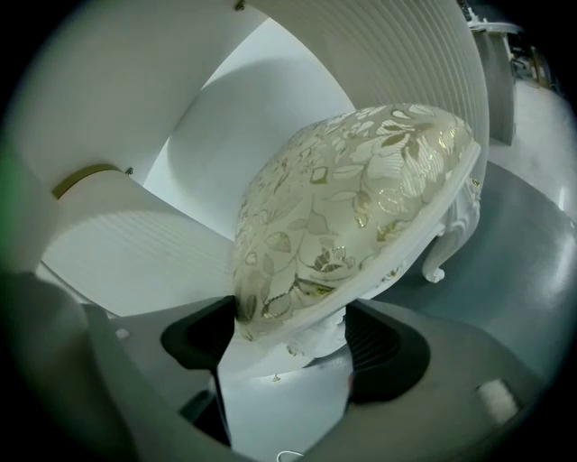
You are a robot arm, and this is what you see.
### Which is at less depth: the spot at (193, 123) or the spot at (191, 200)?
the spot at (193, 123)

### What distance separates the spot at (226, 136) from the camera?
37.1 centimetres

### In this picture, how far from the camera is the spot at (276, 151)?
42.9 centimetres

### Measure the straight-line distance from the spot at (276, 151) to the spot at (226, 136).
17.3 centimetres

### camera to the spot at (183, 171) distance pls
39.9 centimetres

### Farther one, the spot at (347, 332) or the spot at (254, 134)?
the spot at (254, 134)

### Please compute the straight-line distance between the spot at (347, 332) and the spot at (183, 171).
59.9 centimetres

